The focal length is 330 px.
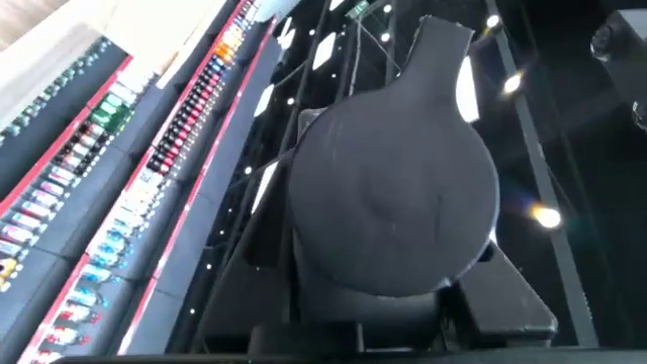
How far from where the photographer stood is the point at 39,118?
5.496 ft

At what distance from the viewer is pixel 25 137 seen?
5.252ft

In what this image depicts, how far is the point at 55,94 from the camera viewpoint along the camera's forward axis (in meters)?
1.776

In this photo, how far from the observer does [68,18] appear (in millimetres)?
558

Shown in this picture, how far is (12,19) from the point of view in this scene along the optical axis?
2.014 ft

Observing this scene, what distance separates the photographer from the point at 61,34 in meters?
0.541

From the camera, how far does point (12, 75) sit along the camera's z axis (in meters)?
0.474

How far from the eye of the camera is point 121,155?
6.366 feet

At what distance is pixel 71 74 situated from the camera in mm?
1871
